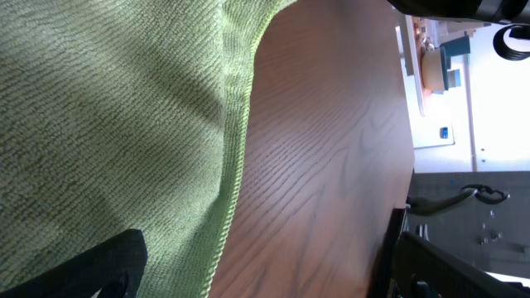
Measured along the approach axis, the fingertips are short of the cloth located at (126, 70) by 4.4cm.
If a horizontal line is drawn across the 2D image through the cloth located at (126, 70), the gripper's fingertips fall below it.
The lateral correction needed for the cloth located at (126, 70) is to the left.
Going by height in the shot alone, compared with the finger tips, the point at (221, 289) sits lower.
